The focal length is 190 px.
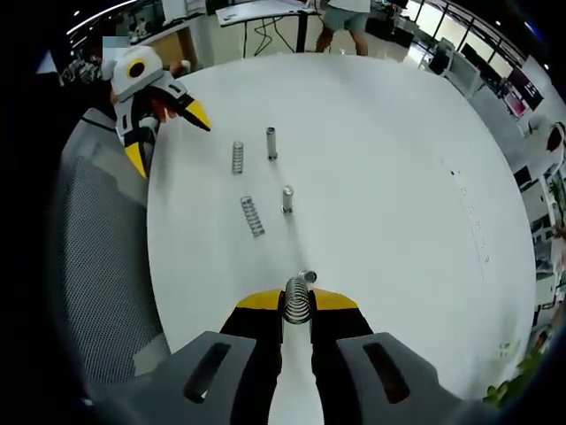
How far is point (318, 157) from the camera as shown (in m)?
0.278

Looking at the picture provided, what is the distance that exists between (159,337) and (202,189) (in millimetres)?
240

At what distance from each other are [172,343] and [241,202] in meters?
0.226

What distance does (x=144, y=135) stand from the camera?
0.166 meters

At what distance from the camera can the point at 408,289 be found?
0.209 meters

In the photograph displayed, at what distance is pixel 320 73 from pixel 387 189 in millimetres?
344

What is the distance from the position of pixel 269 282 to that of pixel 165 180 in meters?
0.227

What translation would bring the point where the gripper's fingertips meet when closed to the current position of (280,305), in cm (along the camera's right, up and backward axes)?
(-0.9, 1.1, 3.5)

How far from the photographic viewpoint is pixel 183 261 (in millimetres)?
213

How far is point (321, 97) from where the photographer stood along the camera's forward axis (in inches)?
13.26

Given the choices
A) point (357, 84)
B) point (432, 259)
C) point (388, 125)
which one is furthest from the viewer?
point (357, 84)

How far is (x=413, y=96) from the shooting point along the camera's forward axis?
384 mm

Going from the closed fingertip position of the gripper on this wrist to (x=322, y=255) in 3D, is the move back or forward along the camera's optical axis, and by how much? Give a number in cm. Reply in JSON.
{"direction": "forward", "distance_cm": 9.9}

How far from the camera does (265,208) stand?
0.244 m

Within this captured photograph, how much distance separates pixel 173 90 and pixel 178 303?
284mm

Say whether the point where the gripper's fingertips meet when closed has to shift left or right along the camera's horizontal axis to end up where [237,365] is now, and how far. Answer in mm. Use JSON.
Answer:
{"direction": "left", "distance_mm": 20}

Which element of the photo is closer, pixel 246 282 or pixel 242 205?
pixel 246 282

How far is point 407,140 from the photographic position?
31.1 centimetres

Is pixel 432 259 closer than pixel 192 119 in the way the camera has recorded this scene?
No

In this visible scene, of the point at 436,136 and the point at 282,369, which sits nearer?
the point at 282,369

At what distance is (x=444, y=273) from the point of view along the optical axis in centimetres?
21.7

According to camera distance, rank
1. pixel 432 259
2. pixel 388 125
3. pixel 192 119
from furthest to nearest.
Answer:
pixel 388 125 → pixel 432 259 → pixel 192 119

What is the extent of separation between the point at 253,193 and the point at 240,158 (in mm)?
59

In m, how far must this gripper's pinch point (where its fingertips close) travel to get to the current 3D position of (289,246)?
0.103

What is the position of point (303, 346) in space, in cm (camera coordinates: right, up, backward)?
(1.6, -16.5, -18.2)

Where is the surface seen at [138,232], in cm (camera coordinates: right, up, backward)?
(-24.7, -3.8, -23.0)

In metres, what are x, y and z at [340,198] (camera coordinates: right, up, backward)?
(0.069, 0.015, -0.254)
